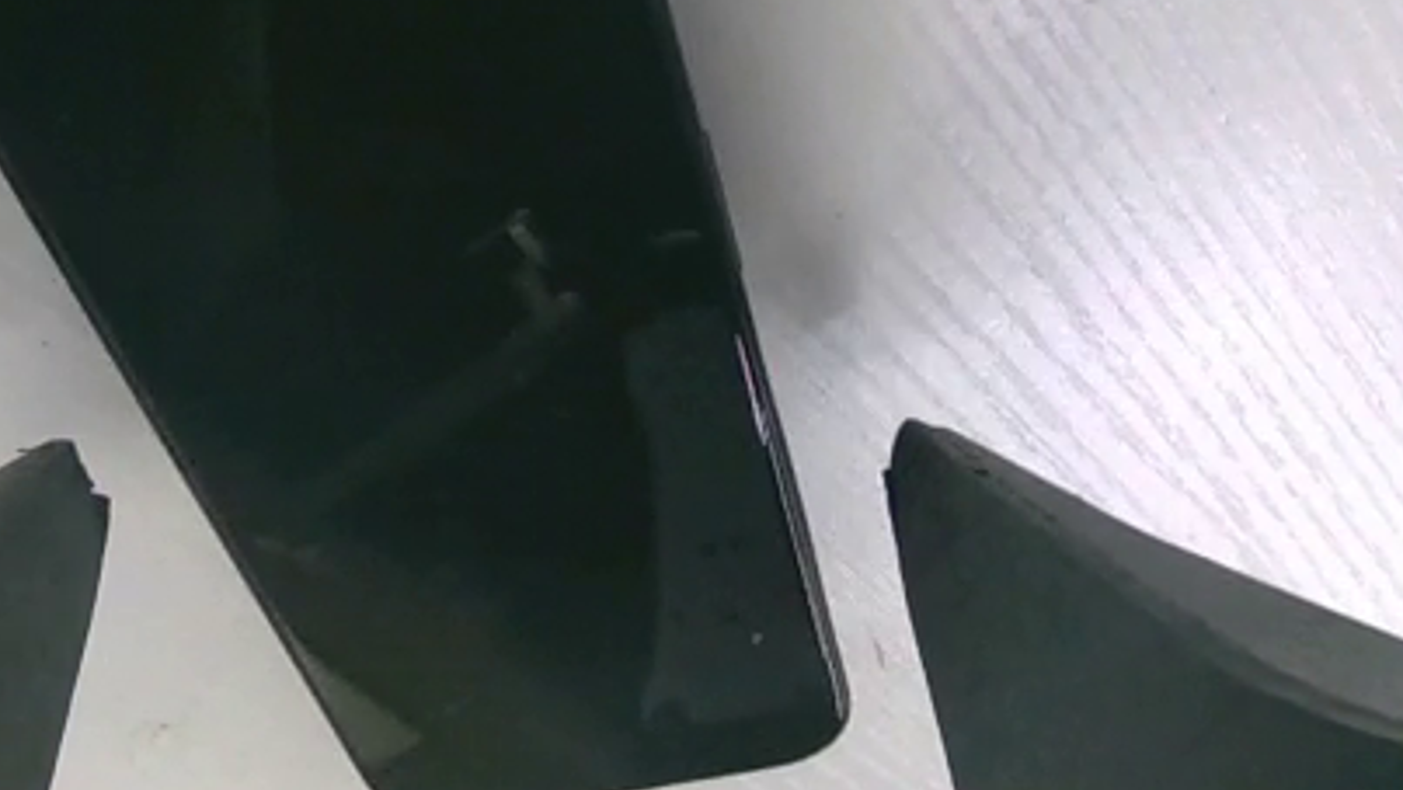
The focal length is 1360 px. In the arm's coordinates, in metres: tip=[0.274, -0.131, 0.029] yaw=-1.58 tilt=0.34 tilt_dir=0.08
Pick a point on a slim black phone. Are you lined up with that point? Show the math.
Slim black phone: at (311, 53)
Where the gripper would land: (496, 407)
Gap right in the picture ~ -0.017 m
Gap up in the picture ~ 0.044 m
Picture right, in the arm's axes = (cos(yaw), sin(yaw)) = (cos(-1.58), sin(-1.58)) = (-0.009, -1.000)
Picture up, in the arm's axes = (-sin(yaw), cos(yaw)) = (1.000, -0.009)
Move = gap right * picture right + gap up * picture up = -0.017 * (-0.009, -1.000) + 0.044 * (1.000, -0.009) = (0.044, 0.017) m
Target = tip + move = (0.274, -0.131) + (0.044, 0.017) = (0.318, -0.114) m
Length of the move = sqrt(0.044**2 + 0.017**2) = 0.047 m
Lined up (within 0.02 m)? 0.047 >= 0.02, so no
